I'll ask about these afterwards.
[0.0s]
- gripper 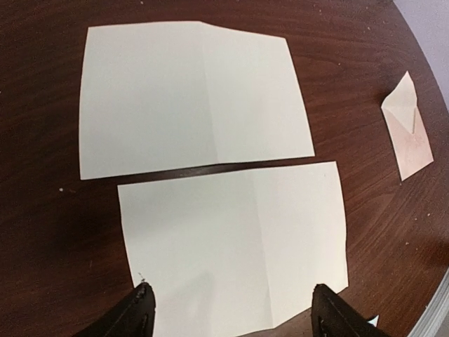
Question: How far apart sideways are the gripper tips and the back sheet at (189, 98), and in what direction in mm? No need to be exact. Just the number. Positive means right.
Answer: -36

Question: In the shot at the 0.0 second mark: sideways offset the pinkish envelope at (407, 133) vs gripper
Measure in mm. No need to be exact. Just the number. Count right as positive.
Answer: 288

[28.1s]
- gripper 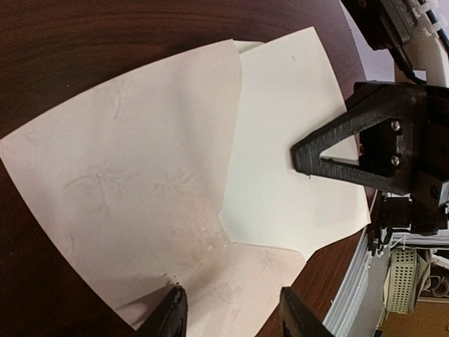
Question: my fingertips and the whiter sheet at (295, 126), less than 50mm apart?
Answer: no

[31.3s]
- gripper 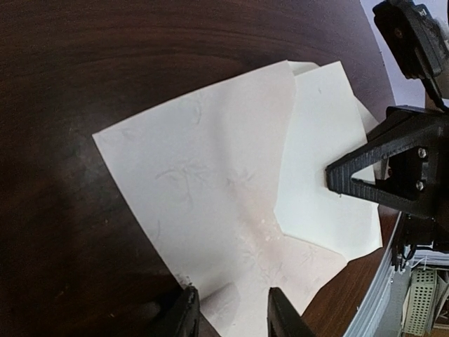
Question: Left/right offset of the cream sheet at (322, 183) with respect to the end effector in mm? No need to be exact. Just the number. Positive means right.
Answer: 57

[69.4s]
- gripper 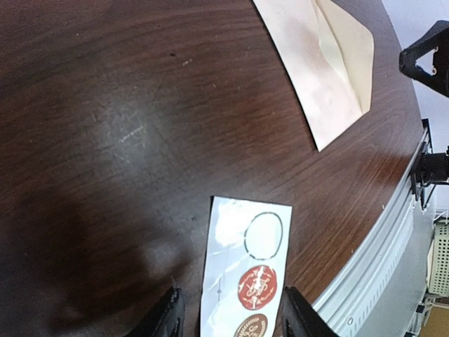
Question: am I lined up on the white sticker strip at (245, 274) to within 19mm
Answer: no

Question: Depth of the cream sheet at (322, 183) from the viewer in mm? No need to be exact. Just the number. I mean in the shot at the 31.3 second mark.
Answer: 141

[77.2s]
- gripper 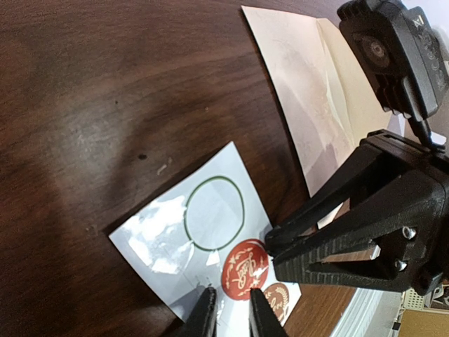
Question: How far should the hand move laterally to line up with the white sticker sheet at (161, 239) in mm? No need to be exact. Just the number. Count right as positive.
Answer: -26

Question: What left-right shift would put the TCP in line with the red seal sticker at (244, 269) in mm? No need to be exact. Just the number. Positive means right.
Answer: 6

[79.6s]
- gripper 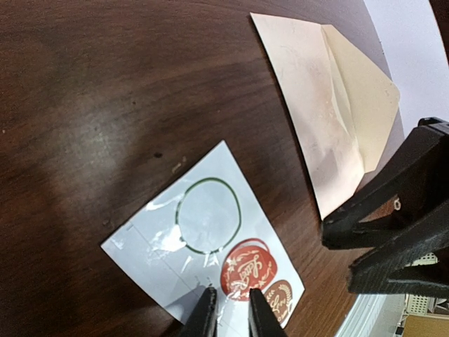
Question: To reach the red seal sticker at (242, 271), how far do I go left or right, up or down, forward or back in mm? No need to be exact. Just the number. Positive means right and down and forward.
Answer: 5, 0, 16

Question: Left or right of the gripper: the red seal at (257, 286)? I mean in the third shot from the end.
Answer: right

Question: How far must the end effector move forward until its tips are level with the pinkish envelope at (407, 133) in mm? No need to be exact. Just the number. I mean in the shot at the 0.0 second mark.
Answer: 252

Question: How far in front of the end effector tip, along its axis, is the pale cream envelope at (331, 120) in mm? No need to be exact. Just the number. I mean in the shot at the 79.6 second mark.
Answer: 116

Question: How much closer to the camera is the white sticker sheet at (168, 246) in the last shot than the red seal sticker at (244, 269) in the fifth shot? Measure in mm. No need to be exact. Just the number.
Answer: 24

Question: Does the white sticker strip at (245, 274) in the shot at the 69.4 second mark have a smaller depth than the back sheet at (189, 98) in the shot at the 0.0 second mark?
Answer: yes

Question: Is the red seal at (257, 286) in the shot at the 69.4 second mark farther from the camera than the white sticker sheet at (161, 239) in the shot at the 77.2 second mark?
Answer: yes

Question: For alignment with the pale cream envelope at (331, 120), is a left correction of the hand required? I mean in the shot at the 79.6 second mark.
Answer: no

